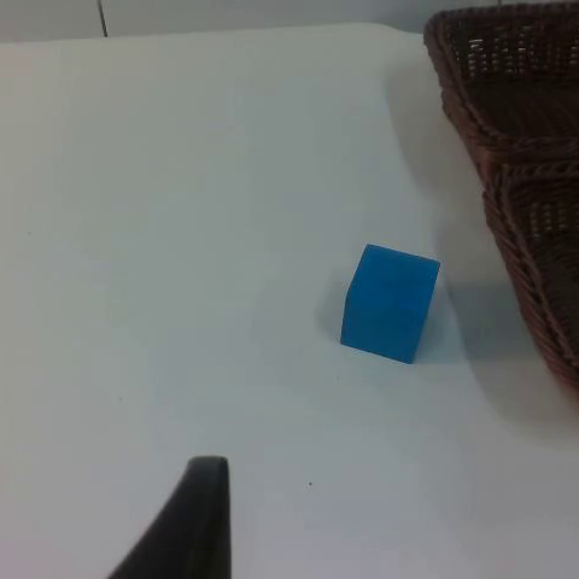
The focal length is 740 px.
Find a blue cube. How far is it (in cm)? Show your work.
Pixel: (393, 282)
Edges: (374, 353), (400, 252)
Size in the image = sqrt((400 - 374)^2 + (353 - 252)^2) = 104 px
Physical size ≈ 6.7 cm
Depth = focal length * physical size / size in the image = 740 * 6.7 / 104 = 47.7 cm
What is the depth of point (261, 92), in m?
0.681
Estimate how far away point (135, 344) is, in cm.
49.8
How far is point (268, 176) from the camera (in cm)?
60.5
